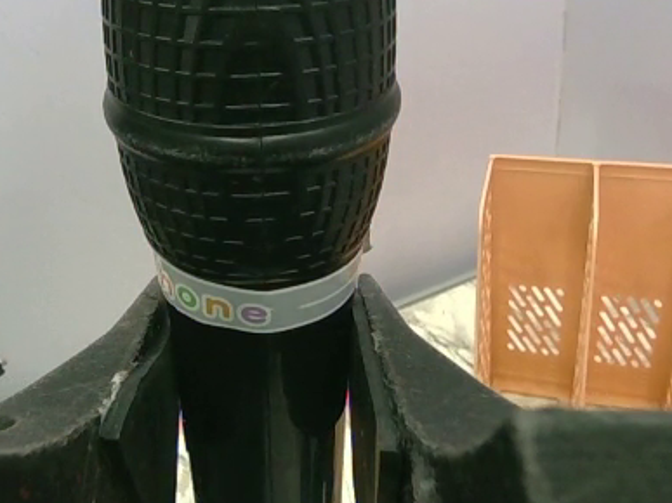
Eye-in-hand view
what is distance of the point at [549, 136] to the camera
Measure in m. 0.861 m
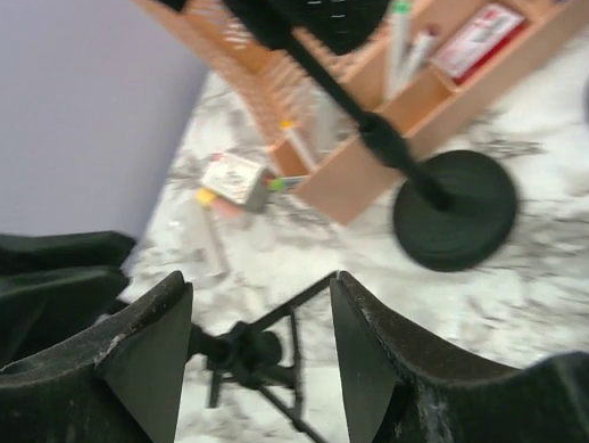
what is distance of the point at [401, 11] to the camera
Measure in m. 0.365 m
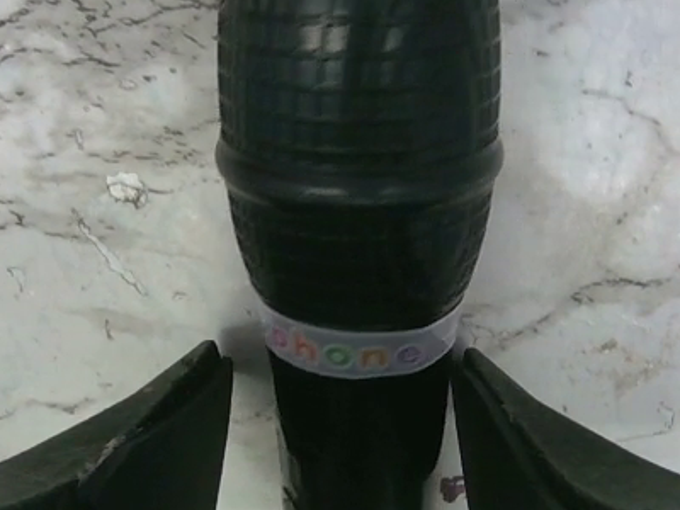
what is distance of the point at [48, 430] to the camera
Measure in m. 0.169 m
